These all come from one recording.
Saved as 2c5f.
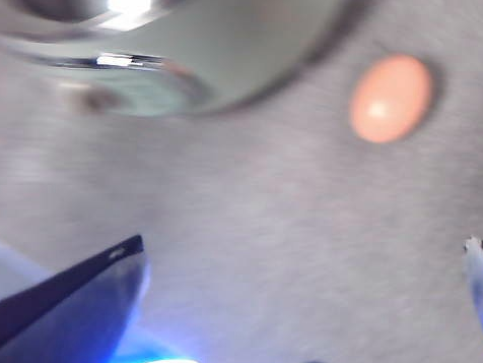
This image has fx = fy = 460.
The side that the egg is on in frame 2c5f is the right.
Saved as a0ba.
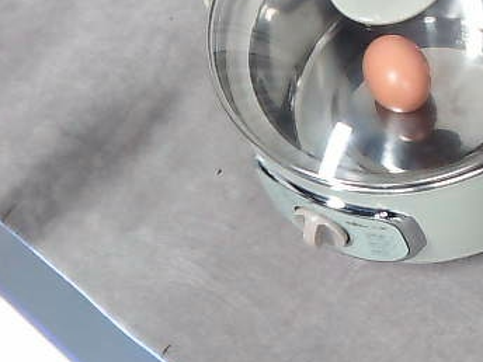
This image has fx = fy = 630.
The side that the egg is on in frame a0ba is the right.
